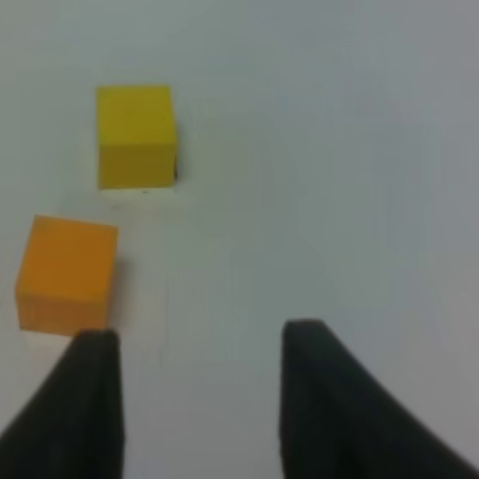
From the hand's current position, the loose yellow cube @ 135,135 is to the left.
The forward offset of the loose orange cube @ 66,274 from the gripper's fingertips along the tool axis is 21.0 cm.
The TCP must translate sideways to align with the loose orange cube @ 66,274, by 4.6 cm to the left.
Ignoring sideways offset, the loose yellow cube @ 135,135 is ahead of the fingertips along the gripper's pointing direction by 27.8 cm.
